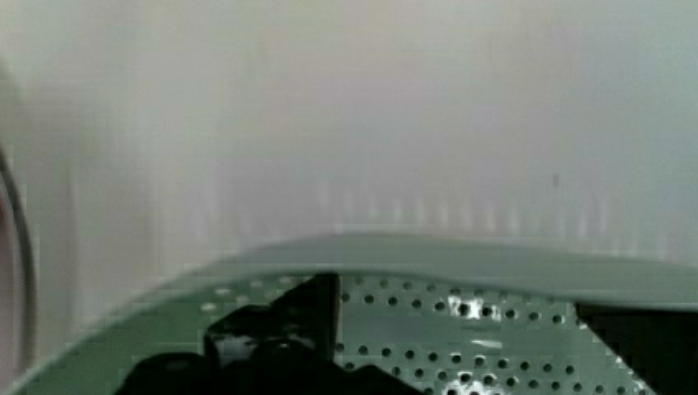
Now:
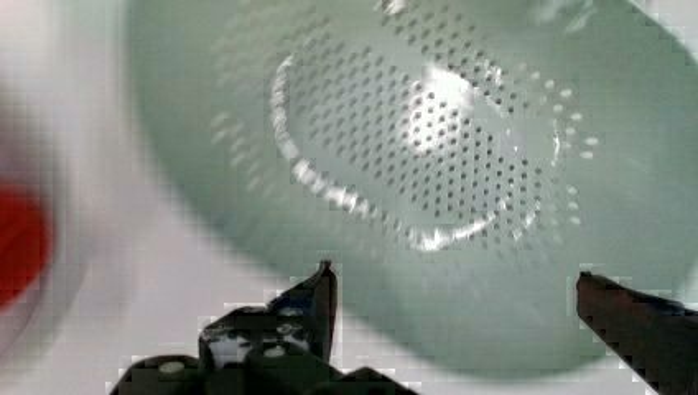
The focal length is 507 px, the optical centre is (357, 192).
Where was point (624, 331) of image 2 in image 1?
on the gripper
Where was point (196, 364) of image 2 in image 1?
on the gripper
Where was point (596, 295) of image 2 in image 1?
moved
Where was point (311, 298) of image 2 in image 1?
on the gripper
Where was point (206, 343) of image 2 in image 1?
on the gripper
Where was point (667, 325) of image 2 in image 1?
on the gripper
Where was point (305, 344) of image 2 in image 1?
on the gripper
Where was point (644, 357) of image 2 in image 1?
on the gripper
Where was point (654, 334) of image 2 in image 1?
on the gripper
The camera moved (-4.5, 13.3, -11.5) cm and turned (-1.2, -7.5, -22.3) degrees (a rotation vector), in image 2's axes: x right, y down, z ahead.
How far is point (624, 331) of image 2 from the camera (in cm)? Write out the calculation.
In image 1: it moves with the camera, so can't triangulate
Depth by eye ≈ 14.4 cm
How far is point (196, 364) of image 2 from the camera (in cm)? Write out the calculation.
In image 1: it moves with the camera, so can't triangulate
Depth by eye ≈ 9.7 cm
